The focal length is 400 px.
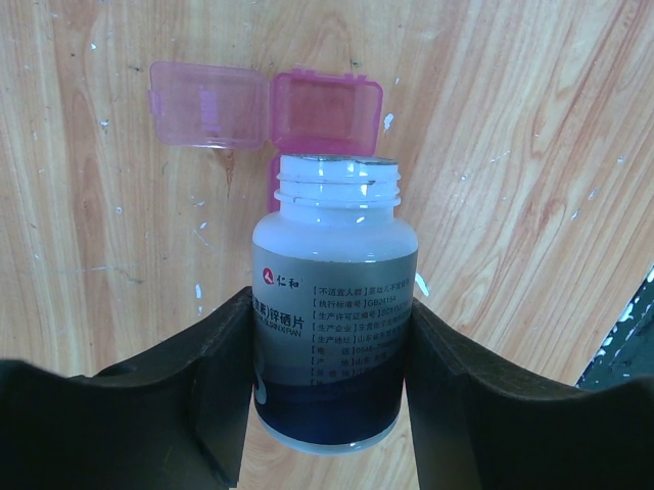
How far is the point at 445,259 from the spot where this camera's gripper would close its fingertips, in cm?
6.8

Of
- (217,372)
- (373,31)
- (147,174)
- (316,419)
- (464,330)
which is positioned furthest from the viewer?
(464,330)

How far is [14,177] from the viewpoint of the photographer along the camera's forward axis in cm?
18.2

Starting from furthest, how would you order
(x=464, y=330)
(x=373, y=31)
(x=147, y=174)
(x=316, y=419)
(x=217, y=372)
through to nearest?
(x=464, y=330) → (x=147, y=174) → (x=373, y=31) → (x=316, y=419) → (x=217, y=372)

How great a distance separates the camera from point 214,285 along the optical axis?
0.203 metres

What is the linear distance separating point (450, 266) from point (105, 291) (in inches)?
6.97

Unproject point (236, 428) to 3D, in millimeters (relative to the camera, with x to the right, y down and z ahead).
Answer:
(-27, 50, 110)

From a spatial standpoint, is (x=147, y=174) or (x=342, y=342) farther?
(x=147, y=174)

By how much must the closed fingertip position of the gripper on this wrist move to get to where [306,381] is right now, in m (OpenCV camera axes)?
(-0.007, 0.018, -0.039)

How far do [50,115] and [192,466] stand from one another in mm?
164

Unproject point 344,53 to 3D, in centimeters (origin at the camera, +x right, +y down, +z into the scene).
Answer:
(0.4, -7.4, 15.1)

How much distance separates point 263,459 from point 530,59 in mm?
271

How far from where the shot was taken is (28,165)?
0.179 metres

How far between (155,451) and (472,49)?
0.521 feet

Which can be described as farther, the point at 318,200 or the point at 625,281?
the point at 625,281

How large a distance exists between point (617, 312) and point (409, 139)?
0.139 m

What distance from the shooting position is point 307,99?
0.158m

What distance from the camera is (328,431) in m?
0.113

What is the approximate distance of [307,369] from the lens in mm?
109

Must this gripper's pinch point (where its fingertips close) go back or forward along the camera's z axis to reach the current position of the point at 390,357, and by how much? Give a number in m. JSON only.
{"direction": "back", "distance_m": 0.035}

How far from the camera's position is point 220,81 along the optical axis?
0.137 m

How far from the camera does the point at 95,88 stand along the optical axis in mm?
162

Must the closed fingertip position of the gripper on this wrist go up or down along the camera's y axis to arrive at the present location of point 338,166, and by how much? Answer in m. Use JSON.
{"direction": "up", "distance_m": 0.039}

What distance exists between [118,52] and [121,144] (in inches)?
1.45

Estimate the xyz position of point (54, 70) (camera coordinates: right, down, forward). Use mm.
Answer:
(-113, -72, 160)

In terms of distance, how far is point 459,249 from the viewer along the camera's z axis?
0.186m

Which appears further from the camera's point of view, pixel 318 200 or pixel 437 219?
pixel 437 219
